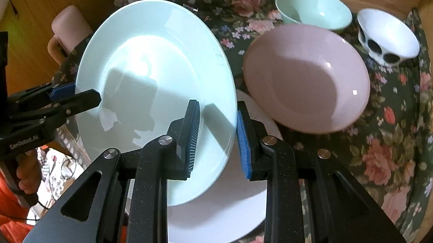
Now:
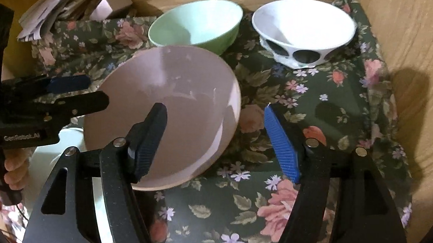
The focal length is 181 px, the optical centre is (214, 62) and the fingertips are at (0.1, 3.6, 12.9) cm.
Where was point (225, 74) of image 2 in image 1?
[357, 60]
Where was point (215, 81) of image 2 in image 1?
[347, 62]
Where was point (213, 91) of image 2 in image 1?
[344, 69]
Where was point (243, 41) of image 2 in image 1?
[341, 33]
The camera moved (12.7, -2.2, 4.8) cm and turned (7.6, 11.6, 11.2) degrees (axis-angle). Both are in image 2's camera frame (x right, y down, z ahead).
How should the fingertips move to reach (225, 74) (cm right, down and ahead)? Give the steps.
Match in image 1: (357, 60)
Lens distortion: too large to triangulate
Depth ≈ 16.1 cm
Right of the camera = (x - centre x) * depth / focal length = (225 - 214) * 16.1 / 181 = 1.0 cm
Down from the camera = (y - centre y) * depth / focal length = (74 - 62) * 16.1 / 181 = 1.1 cm
From the fingertips = (right, down, depth) - fingertips = (1.0, 1.1, 16.1) - (0.1, 3.6, 12.9) = (0.9, -2.5, 3.2) cm
Between the fingers? no
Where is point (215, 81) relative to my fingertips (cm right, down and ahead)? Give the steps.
Match in image 1: (347, 62)
Lens distortion: too large to triangulate
Depth ≈ 17.2 cm
Right of the camera = (x - centre x) * depth / focal length = (215 - 214) * 17.2 / 181 = 0.1 cm
Down from the camera = (y - centre y) * depth / focal length = (81 - 62) * 17.2 / 181 = 1.8 cm
From the fingertips = (right, down, depth) - fingertips = (0.1, 1.8, 17.2) - (0.1, 3.6, 12.9) = (0.0, -1.8, 4.3) cm
Between the fingers? no
